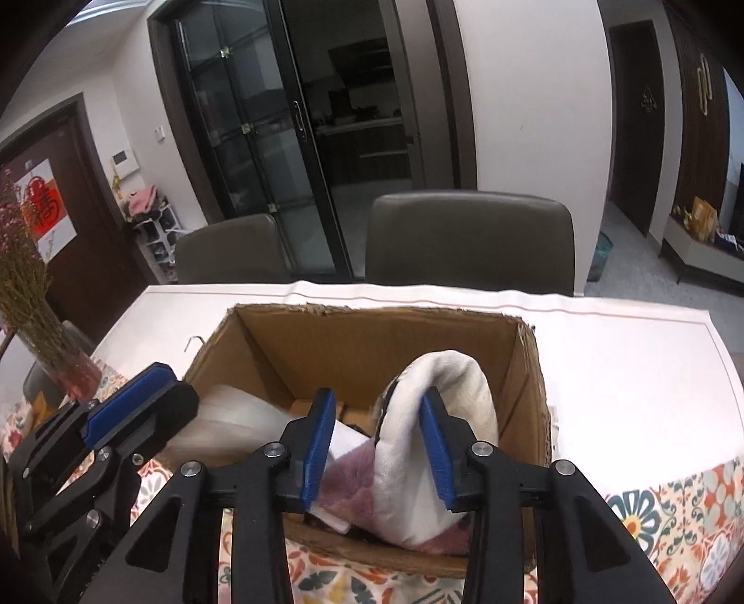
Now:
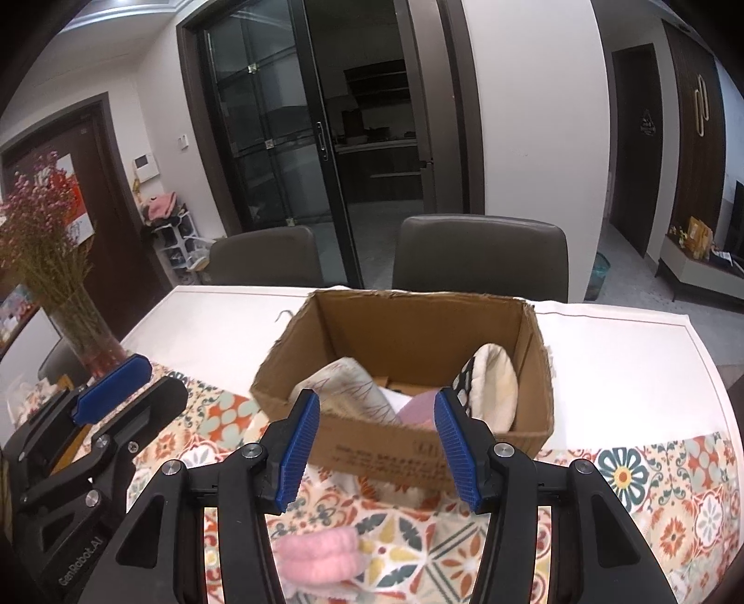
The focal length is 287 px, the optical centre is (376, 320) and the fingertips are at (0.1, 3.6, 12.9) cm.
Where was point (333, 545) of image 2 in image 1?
out of view
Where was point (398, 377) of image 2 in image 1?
[355, 404]
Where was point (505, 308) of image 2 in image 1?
[490, 328]
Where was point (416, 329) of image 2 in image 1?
[366, 351]
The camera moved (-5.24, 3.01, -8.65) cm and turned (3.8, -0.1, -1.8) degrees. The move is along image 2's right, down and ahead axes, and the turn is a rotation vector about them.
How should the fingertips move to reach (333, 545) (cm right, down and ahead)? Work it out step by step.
Match in image 1: out of view, so can't triangulate
Estimated depth ≈ 18.3 cm
Right of the camera ≈ -3.6 cm
Down from the camera ≈ 18.8 cm
Offset = (right, down, depth) − fingertips = (-3.6, 18.8, 18.3) − (0.1, 3.6, 12.9) = (-3.7, 15.2, 5.4) cm
Between the fingers? no
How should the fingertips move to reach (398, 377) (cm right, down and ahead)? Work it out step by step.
Match in image 1: (355, 404)
Lens distortion: small
Corrected for the turn = (355, 404) rotated by (-3.8, 0.1, 1.8) degrees = (352, 424)
Parallax in y = 424 − 377 = 47 px
Pixels from centre = 424 − 320 = 104 px
Depth = (focal length × move down − pixels from centre × move ahead) ÷ parallax = (287 × 3.01 − 104 × (-8.65)) ÷ 47 = (863.87 − (-899.6)) ÷ 47 = 1763.47 ÷ 47 = 37.5 cm
Right of the camera ≈ 2.9 cm
Down from the camera ≈ 7.7 cm
Offset = (right, down, depth) − fingertips = (2.9, 7.7, 37.5) − (0.1, 3.6, 12.9) = (2.8, 4.1, 24.6) cm
Between the fingers? no
